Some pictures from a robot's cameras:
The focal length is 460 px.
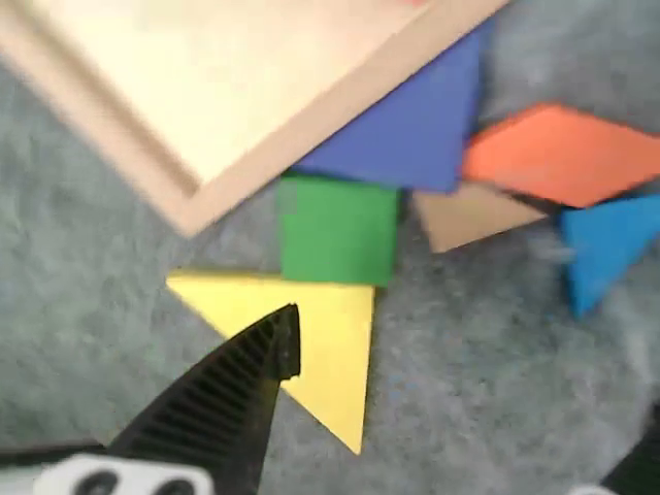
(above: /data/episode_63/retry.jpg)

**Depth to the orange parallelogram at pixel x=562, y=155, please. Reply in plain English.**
Roughly 13.8 cm from the viewpoint.

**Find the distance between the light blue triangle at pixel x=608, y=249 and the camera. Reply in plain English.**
15.5 cm or so.

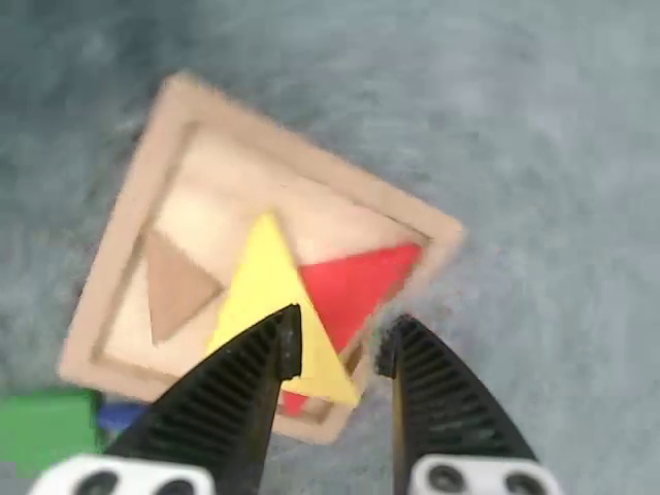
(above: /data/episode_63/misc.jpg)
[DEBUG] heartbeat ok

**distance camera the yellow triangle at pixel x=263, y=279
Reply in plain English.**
18.6 cm from the camera.

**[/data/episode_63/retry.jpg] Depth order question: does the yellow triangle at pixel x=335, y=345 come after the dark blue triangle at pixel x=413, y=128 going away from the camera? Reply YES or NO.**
YES

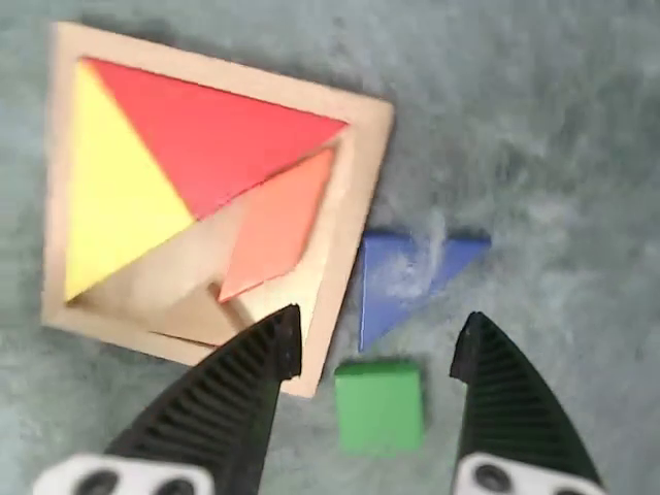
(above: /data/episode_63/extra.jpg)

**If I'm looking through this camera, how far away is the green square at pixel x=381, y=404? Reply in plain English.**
It's 20.1 cm away.

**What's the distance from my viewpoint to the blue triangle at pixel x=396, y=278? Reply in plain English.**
It's roughly 18.8 cm from the lens.

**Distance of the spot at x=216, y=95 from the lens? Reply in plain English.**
It's 16.6 cm away.

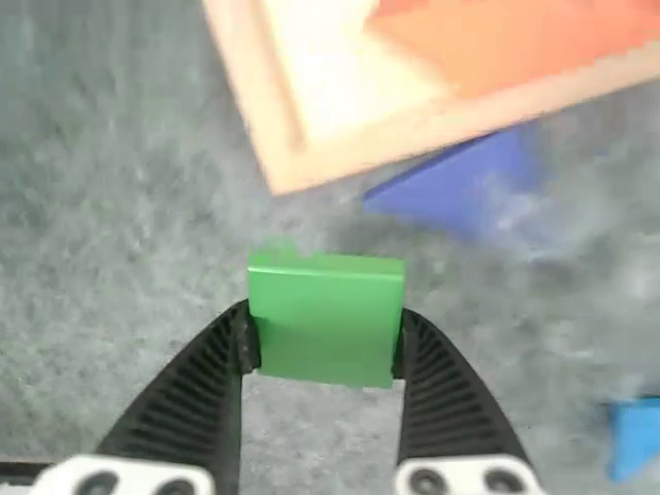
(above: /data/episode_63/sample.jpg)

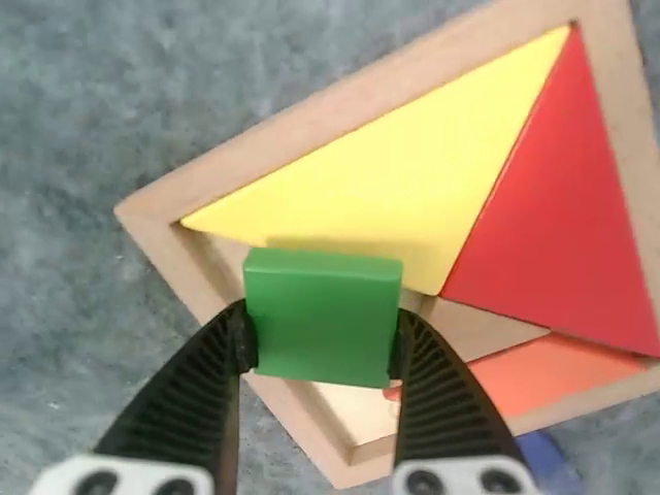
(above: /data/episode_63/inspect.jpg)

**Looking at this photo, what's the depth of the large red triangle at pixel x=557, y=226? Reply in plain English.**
Close to 12.1 cm.

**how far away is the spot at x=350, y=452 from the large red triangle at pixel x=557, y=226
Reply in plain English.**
Looks like 10.3 cm.

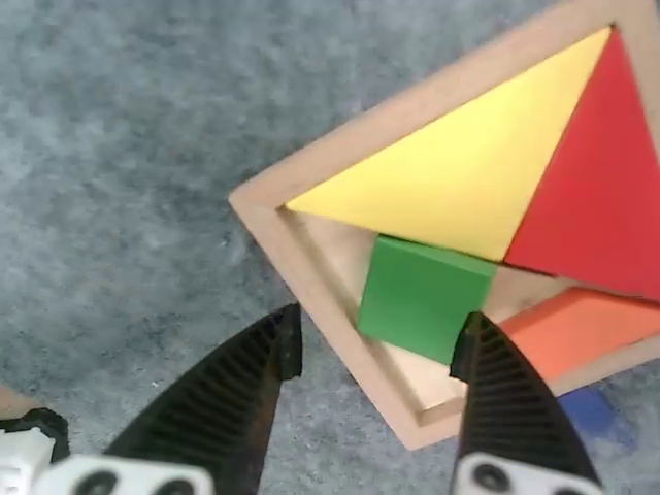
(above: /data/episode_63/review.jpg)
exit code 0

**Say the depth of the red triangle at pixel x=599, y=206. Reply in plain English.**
It's roughly 13.8 cm from the lens.

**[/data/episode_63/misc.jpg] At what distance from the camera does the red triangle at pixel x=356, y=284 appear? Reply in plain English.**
The red triangle at pixel x=356, y=284 sits about 19.5 cm away.

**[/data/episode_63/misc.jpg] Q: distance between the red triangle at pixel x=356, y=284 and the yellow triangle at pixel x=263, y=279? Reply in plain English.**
Somewhere around 3.9 cm.

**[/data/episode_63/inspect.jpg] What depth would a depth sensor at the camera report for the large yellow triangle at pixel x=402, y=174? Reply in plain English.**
About 11.7 cm from the camera.

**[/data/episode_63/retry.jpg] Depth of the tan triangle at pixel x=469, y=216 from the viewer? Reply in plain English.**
14.7 cm, roughly.

